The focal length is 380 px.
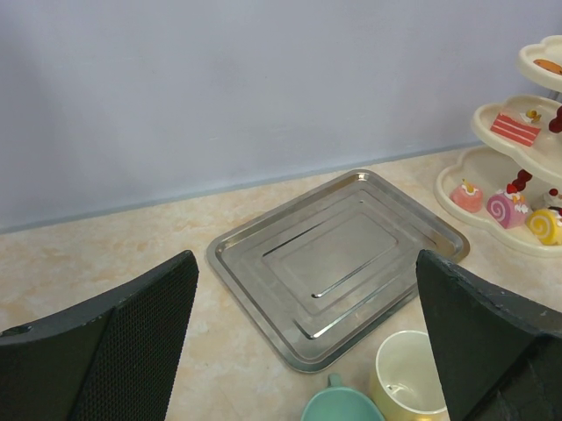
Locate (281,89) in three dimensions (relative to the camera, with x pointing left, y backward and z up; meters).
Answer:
(-0.001, -0.629, 0.201)

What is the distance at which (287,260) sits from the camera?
57.3cm

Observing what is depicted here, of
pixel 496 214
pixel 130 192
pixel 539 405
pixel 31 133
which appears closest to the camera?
pixel 539 405

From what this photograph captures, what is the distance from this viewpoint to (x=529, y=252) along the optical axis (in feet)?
1.867

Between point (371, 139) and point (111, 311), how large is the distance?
28.29 inches

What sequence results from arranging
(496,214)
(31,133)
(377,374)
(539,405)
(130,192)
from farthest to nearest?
(130,192)
(496,214)
(31,133)
(377,374)
(539,405)

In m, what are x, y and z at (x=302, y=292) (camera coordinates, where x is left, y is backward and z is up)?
(-0.031, -0.532, -0.115)

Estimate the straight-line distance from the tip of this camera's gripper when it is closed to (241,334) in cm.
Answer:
37.3

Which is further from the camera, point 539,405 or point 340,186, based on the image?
point 340,186

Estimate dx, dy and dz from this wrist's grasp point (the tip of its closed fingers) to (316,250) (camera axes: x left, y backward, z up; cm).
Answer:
(-4.6, -43.8, -4.2)

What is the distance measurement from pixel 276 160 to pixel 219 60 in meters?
0.212

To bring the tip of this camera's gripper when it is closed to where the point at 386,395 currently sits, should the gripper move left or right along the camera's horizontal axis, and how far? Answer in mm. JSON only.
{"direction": "right", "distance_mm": 85}

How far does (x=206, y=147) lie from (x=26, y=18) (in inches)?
11.30

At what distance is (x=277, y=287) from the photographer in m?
0.538

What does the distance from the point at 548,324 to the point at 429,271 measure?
0.055m

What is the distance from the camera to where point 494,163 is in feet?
2.322

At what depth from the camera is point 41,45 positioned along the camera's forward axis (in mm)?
501

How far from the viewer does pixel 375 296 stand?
0.524 m

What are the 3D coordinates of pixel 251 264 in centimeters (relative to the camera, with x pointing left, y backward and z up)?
(4.3, -56.8, -8.0)

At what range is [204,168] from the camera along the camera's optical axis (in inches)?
27.12

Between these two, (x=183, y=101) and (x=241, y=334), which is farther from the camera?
(x=183, y=101)

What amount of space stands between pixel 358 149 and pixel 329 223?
0.209 metres

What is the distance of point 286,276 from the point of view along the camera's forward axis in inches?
21.71

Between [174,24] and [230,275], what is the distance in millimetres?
356

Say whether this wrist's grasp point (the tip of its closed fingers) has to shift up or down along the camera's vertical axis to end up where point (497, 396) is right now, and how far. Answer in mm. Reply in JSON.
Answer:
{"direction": "down", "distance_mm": 23}

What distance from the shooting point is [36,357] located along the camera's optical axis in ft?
0.207

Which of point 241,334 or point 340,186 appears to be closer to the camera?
point 241,334
